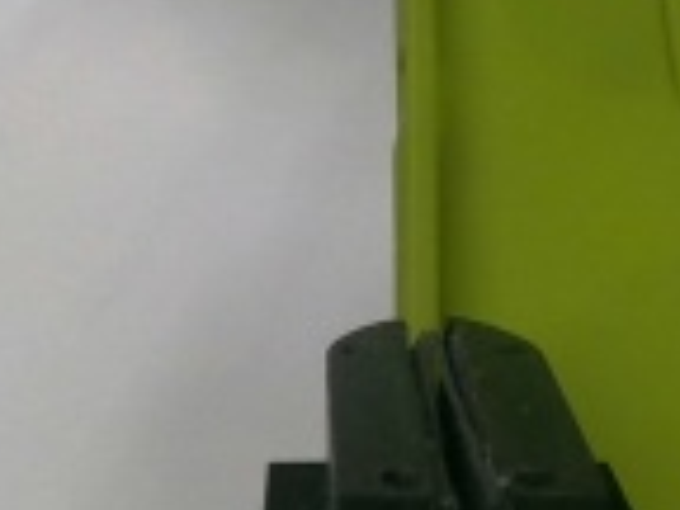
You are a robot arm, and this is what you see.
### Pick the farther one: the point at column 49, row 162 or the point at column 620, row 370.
point at column 49, row 162

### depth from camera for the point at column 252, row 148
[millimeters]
297

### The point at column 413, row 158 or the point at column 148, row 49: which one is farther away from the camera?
point at column 148, row 49

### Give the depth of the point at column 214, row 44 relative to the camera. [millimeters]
329

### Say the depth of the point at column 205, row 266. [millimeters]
275

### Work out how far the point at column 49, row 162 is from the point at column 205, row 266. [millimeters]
73

